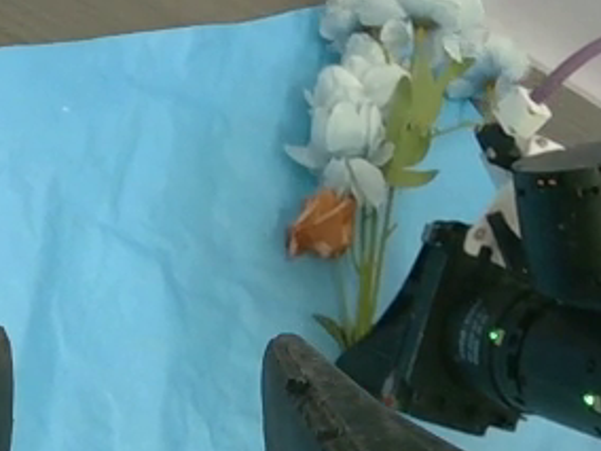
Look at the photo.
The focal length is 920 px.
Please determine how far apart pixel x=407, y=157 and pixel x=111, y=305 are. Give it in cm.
23.1
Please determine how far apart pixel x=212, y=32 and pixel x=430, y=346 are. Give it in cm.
27.3
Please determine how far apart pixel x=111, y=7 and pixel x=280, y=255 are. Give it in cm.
19.6
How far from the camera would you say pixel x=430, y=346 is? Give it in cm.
45.8
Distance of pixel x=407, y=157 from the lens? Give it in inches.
24.0
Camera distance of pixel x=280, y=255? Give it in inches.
22.5
